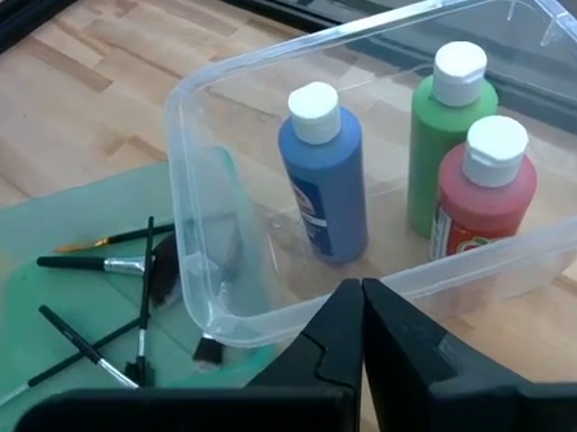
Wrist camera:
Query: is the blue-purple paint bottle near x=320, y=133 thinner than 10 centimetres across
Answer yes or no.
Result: yes
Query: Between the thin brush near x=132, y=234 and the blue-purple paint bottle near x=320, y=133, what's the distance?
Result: 24.3 centimetres
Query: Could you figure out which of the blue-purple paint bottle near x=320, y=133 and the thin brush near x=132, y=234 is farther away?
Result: the thin brush
